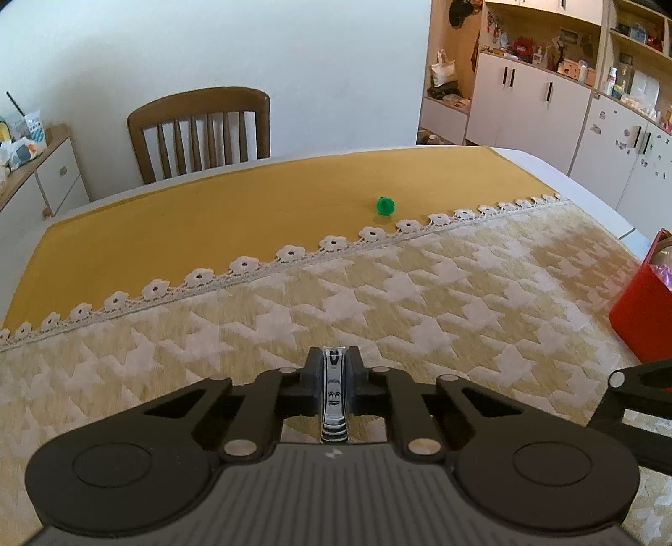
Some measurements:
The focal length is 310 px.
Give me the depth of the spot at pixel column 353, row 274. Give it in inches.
approximately 8.6 in
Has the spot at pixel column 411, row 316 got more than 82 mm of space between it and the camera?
yes
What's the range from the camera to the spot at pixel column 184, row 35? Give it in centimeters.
approximately 61.8 cm
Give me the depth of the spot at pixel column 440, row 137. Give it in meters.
approximately 2.541 m
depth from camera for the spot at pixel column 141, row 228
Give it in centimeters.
approximately 25.7 cm
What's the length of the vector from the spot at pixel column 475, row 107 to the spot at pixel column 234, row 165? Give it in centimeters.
approximately 244.3 cm
